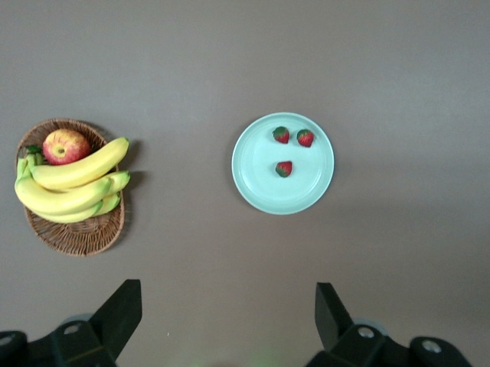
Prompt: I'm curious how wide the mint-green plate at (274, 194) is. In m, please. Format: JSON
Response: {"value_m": 0.198}

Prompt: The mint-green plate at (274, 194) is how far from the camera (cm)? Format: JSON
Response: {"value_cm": 61.1}

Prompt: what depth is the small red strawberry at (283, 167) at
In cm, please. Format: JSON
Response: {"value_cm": 57.3}

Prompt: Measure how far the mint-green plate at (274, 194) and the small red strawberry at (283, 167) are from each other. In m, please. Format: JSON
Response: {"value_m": 0.067}

